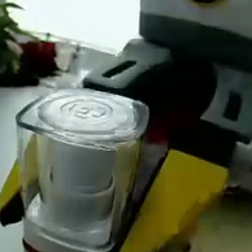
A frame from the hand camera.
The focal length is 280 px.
Which is closer: the surface at [87, 204], the surface at [213, 30]?
The surface at [87, 204].
distance from camera to the surface at [99, 61]? [centimeters]
Approximately 218 cm.
Is distance camera to the surface at [78, 35] smaller than 100 cm?
No.
Please tell me the depth of the surface at [88, 56] as seen from the camera. [centimeters]
Approximately 216 cm.
is the camera less than 88 cm away from the surface at [92, 58]
No.
Can you tell how far the surface at [248, 203] is from the camera? [centimeters]
Approximately 237 cm.
